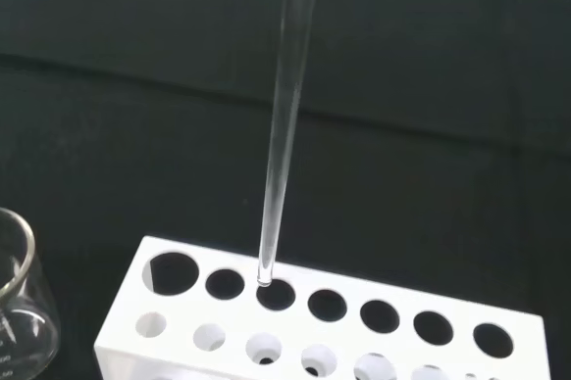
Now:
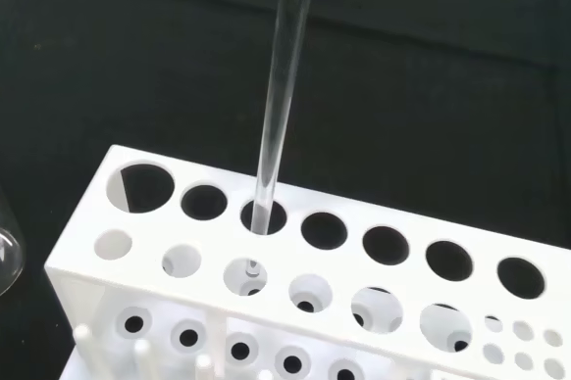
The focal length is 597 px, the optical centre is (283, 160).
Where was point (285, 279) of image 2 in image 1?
[298, 350]
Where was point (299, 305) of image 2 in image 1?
[307, 371]
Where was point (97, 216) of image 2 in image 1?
[136, 300]
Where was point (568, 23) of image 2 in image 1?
[527, 106]
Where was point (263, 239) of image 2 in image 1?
[277, 315]
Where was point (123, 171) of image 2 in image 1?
[152, 260]
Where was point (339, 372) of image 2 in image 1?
out of view
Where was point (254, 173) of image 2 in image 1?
[258, 251]
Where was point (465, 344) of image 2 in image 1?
out of view
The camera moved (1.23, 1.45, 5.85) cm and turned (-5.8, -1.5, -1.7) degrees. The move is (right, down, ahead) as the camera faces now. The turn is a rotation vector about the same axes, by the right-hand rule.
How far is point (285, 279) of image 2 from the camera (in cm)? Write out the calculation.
Match in image 1: (298, 350)
Lens distortion: small
With the camera's turn undone = (298, 350) rotated by (5.8, 1.5, 1.7) degrees = (308, 286)
Parallax in x = 308 − 285 = 23 px
Pixels from centre = 308 − 283 = 25 px
Depth = (focal length × move right − pixels from centre × move ahead) / parallax = (597 × 1.23 − 25 × 5.85) / 23 = (734.31 − 146.25) / 23 = 588.06 / 23 = 25.6 cm
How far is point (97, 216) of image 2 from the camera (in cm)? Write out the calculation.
Match in image 1: (136, 300)
Lens distortion: small
With the camera's turn undone = (136, 300) rotated by (5.8, 1.5, 1.7) degrees = (152, 233)
Parallax in x = 152 − 97 = 55 px
Pixels from centre = 152 − 283 = -131 px
Depth = (focal length × move right − pixels from centre × move ahead) / parallax = (597 × 1.23 − (-131) × 5.85) / 55 = (734.31 − (-766.35)) / 55 = 1500.66 / 55 = 27.3 cm
